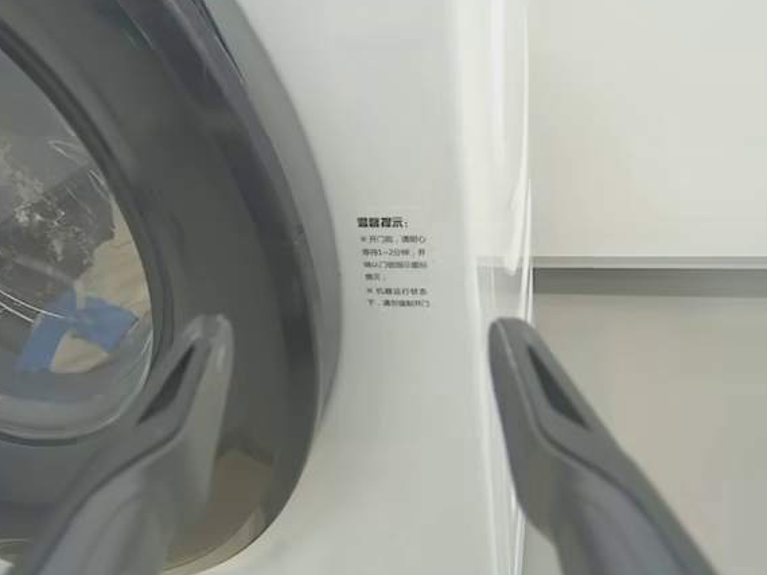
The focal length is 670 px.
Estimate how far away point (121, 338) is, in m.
0.390
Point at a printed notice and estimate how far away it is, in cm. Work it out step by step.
Location: (397, 253)
Edge pixels: (363, 265), (432, 259)
Span in pixels = √((432 − 363)² + (265 − 259)²) = 69 px
Real span ≈ 2.8 cm
Distance = focal length × real span / span in pixels = 670 × 2.8 / 69 = 27.2 cm
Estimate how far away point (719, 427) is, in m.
0.707
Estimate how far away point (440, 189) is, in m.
0.250
